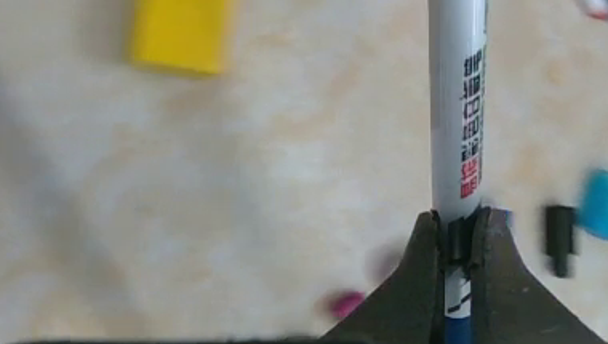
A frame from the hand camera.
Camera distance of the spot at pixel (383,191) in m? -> About 0.279 m.
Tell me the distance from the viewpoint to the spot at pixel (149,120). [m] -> The depth is 0.243 m.
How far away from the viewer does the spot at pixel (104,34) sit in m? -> Somewhere near 0.236 m.
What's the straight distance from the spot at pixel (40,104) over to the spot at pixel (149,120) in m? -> Straight line: 0.031 m.
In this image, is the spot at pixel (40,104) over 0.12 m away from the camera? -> yes
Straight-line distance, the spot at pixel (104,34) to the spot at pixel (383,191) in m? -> Close to 0.115 m.
